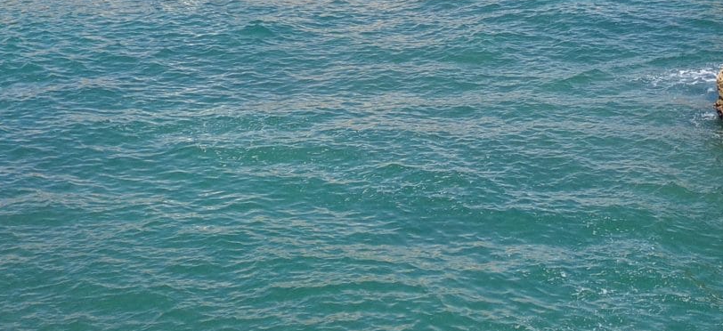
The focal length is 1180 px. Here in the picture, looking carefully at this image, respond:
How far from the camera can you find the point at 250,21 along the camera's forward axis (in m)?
50.0

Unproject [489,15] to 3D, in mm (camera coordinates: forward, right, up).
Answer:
(48997, 5320, 6222)

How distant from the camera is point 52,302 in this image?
2842cm

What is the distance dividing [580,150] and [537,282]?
27.8 feet

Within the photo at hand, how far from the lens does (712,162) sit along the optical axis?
34742 millimetres

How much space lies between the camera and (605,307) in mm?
27343

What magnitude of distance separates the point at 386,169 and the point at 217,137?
6078 millimetres

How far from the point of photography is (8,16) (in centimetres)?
5116

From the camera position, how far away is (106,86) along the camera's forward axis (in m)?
42.7

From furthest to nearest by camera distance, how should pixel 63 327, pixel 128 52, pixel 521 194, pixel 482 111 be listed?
pixel 128 52 > pixel 482 111 > pixel 521 194 > pixel 63 327

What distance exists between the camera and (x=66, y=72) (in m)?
44.2

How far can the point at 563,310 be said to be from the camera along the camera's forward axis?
2722 centimetres

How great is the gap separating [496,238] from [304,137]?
894cm

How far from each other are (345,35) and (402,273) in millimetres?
19988

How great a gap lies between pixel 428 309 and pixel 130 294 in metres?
7.18

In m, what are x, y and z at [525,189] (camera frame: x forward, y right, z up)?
(33.42, 4.68, -0.70)

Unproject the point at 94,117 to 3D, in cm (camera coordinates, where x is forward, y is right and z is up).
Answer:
(3983, -879, 157)

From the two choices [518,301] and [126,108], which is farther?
[126,108]

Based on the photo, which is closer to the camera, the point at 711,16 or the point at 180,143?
the point at 180,143

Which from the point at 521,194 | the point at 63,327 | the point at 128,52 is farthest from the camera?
the point at 128,52

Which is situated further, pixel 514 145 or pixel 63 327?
pixel 514 145

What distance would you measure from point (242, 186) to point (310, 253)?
4.80 meters

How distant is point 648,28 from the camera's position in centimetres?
4669
